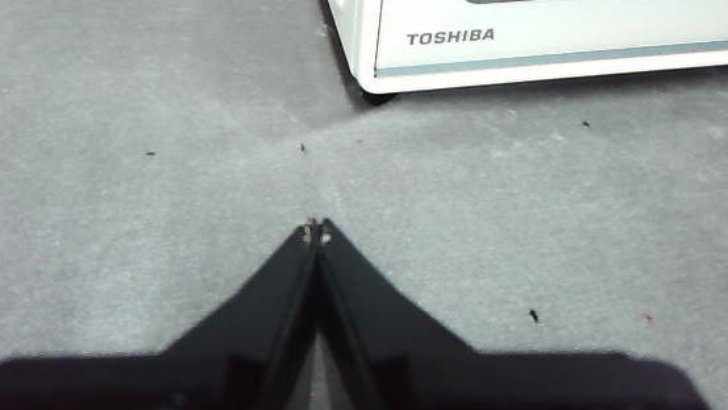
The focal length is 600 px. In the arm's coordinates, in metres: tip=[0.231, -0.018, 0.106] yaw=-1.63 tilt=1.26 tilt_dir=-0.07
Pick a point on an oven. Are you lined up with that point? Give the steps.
Oven: at (439, 38)
Where the gripper would land if lowered vertically: below the image
Gap right in the image ≈ 0.055 m
Gap up in the image ≈ 0.158 m
Image right, in the arm's axes = (cos(yaw), sin(yaw)) = (cos(-1.63), sin(-1.63)) = (-0.059, -0.998)
Image up, in the arm's axes = (-sin(yaw), cos(yaw)) = (0.998, -0.059)
Move = gap right × image right + gap up × image up = 0.055 × (-0.059, -0.998) + 0.158 × (0.998, -0.059) = (0.154, -0.064) m
Goal = tip + move = (0.231, -0.018) + (0.154, -0.064) = (0.385, -0.082) m
Length of the move = √(0.154² + (-0.064)²) = 0.167 m
Lined up (within 0.02 m)? 0.167 ≥ 0.02, so no
